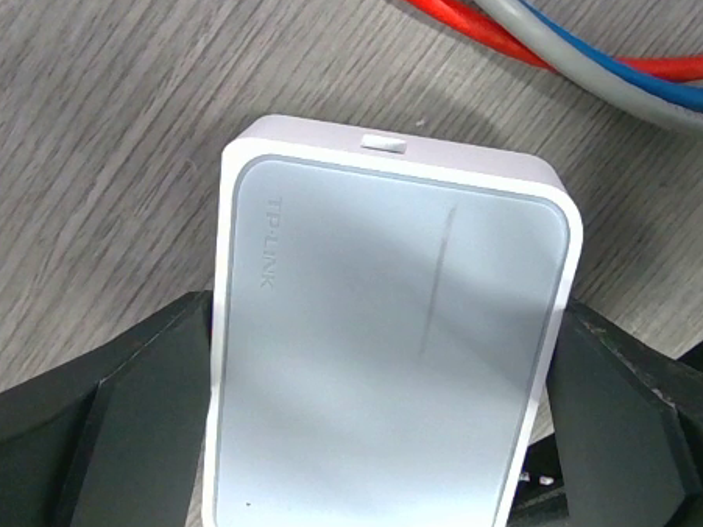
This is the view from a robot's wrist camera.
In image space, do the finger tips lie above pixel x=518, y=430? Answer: yes
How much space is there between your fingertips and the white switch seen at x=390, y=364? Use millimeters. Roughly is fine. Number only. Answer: 15
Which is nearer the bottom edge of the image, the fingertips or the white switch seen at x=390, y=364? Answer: the white switch seen at x=390, y=364
